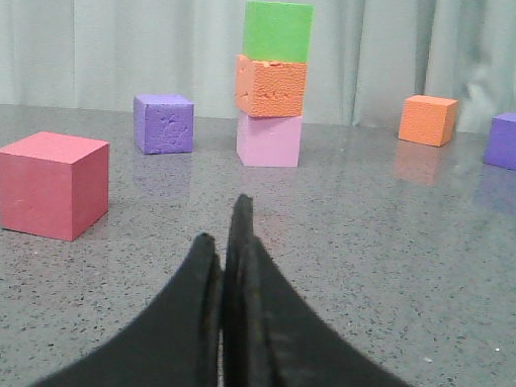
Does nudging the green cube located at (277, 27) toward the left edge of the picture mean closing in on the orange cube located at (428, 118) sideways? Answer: No
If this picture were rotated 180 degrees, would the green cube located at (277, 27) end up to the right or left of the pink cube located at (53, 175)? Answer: Left
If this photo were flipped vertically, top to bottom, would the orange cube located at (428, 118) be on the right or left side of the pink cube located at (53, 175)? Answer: Right
